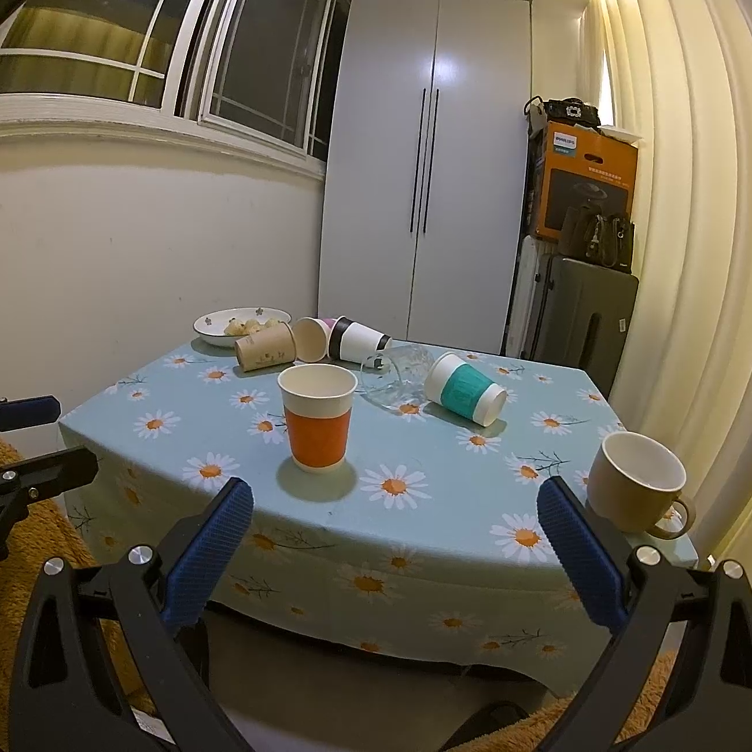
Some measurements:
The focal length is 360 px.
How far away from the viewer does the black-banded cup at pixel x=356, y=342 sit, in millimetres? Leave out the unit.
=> 562
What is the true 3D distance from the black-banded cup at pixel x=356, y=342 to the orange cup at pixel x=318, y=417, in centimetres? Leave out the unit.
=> 27.7
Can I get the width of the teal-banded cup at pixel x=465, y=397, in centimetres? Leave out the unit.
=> 6.2
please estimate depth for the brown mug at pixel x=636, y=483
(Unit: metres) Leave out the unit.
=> 0.240
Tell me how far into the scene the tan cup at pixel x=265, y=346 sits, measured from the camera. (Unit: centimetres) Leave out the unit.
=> 52.0
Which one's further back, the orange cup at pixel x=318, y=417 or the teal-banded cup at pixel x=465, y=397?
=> teal-banded cup
